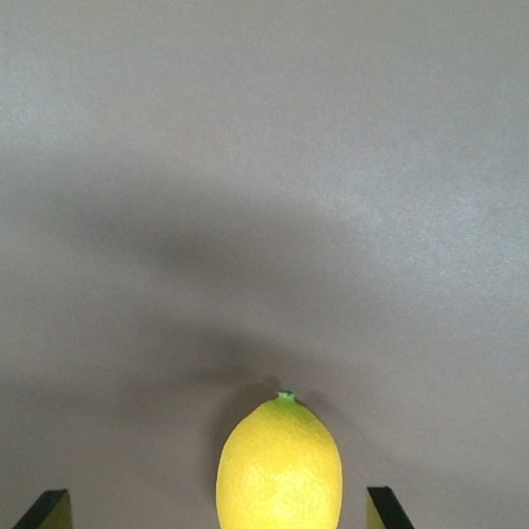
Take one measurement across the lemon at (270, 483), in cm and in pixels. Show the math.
Physical span ≈ 5.6 cm
Edges: (216, 483), (342, 483)
Span in the image = 342 - 216 = 126 px
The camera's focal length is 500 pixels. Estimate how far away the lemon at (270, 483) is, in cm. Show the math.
Depth = focal length · physical span / span in the image = 500 · 5.6 / 126 = 22.2 cm
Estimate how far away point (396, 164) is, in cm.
24.0
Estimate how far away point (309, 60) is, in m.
0.237
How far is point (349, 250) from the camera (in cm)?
25.0
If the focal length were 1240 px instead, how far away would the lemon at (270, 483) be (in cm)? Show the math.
Depth = focal length · physical span / span in the image = 1240 · 5.6 / 126 = 55.1 cm
